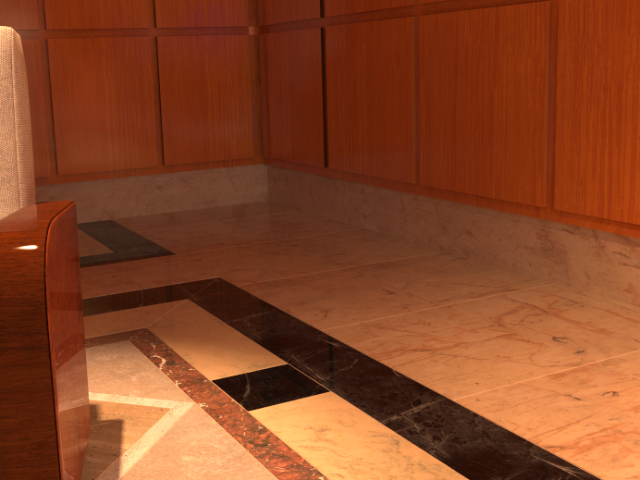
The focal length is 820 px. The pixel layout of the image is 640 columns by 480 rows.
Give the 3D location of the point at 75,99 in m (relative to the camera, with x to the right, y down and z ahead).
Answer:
(-1.36, -0.78, 4.46)

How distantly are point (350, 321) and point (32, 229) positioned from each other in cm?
154

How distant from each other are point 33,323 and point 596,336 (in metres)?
1.83

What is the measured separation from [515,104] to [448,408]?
4.92 feet

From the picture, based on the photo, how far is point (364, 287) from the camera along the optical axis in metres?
3.18

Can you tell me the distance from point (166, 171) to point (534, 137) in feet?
7.96

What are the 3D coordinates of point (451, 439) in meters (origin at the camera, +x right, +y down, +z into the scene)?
(0.30, 0.45, 1.91)

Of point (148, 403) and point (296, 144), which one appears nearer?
point (148, 403)

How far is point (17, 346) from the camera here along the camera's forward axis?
132 centimetres

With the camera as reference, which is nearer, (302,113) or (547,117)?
(547,117)

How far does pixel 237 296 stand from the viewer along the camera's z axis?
10.1 feet

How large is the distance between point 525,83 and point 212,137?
2.30m

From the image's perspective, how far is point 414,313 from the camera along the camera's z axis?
285cm

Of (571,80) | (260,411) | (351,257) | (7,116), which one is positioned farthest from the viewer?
(351,257)

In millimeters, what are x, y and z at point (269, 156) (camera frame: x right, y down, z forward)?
(-311, -513, 5026)

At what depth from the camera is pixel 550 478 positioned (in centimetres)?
173

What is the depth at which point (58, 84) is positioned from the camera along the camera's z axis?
440cm

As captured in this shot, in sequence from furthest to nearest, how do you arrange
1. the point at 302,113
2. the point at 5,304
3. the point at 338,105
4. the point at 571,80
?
the point at 302,113 → the point at 338,105 → the point at 571,80 → the point at 5,304

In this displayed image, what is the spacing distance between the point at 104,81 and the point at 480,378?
307cm

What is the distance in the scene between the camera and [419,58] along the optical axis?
143 inches

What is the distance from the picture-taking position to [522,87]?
10.3 feet

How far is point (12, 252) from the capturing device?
1.34 meters

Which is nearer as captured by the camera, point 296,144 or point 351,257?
point 351,257
